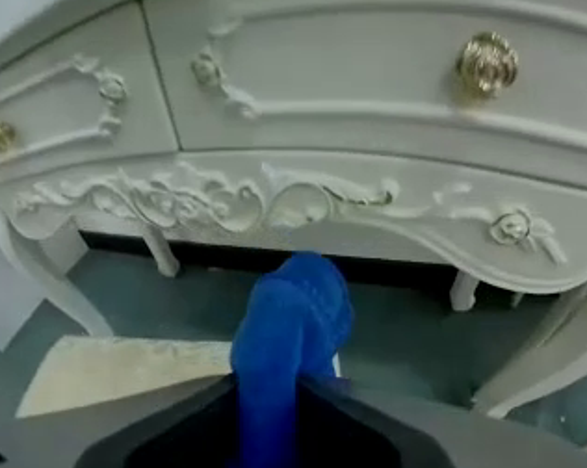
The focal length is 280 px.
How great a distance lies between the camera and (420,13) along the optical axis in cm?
11.6

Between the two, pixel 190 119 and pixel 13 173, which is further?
pixel 13 173

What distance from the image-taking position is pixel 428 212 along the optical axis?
184 mm

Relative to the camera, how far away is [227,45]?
0.153 meters

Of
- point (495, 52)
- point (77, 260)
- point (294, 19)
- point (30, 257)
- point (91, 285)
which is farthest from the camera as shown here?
point (77, 260)

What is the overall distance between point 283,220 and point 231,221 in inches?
1.92

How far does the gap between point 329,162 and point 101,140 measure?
0.658 feet

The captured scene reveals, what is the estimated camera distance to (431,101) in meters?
0.143

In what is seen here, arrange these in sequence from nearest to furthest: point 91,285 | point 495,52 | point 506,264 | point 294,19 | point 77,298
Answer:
point 495,52 → point 294,19 → point 506,264 → point 77,298 → point 91,285

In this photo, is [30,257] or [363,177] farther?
[30,257]

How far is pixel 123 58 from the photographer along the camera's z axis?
0.548 feet

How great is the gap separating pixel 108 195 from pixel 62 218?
0.106m

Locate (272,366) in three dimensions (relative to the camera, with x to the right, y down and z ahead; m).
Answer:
(-0.007, 0.048, 0.095)

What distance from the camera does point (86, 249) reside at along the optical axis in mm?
1110

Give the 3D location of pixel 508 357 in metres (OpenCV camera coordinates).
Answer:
(0.597, 0.335, 0.648)

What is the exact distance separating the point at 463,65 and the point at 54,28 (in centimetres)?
28.0

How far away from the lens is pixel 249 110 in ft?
0.586

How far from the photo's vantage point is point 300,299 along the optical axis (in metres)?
0.110

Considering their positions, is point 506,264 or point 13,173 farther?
point 13,173

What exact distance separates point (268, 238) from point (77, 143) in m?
0.656

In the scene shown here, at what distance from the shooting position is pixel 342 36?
0.446 feet

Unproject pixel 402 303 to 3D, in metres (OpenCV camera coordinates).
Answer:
(0.329, 0.208, 0.816)

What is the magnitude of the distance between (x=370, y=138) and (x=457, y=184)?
63 mm
